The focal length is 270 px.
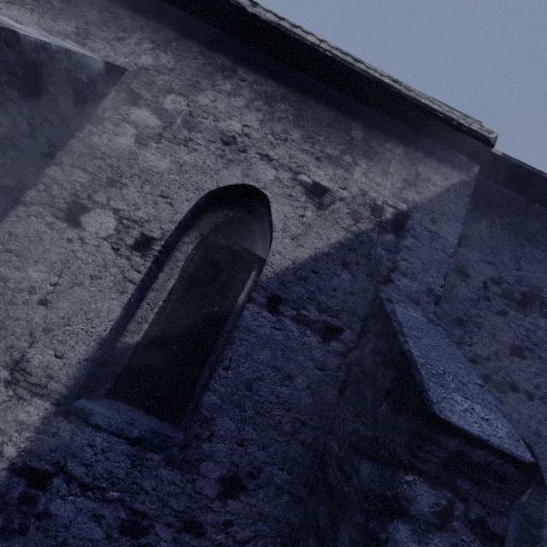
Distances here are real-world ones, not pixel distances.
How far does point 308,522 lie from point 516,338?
3.29m

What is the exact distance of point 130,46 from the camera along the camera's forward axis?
10.6 feet

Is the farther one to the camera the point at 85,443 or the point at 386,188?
the point at 386,188

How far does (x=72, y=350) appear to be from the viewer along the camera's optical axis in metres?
2.45

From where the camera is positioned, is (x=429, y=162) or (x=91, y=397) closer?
(x=91, y=397)

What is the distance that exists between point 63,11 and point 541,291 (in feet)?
22.8

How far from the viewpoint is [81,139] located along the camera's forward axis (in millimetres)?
2906

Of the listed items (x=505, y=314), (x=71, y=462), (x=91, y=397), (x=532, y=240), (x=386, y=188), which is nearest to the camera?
(x=71, y=462)

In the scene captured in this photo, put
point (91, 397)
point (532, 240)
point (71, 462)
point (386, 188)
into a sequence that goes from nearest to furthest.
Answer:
point (71, 462), point (91, 397), point (386, 188), point (532, 240)

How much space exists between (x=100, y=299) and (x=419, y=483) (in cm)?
280

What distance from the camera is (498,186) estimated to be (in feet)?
13.0

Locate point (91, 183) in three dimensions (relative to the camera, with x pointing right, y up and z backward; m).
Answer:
(-1.87, 0.93, -2.81)

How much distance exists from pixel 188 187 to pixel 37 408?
2.42m

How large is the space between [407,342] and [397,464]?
0.83 meters

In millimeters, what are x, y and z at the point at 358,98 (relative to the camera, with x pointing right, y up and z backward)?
(1079, 2218, -3471)

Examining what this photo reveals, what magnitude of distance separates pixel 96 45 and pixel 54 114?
1.28 metres

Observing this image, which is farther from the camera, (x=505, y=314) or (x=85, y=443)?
(x=505, y=314)

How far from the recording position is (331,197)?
3152mm

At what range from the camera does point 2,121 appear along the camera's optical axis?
2.25 m

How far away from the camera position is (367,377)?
2260 mm

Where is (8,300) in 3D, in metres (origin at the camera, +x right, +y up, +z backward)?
(-2.40, -0.24, -2.47)

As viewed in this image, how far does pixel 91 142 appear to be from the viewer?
2.91 meters

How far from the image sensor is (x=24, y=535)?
2123mm
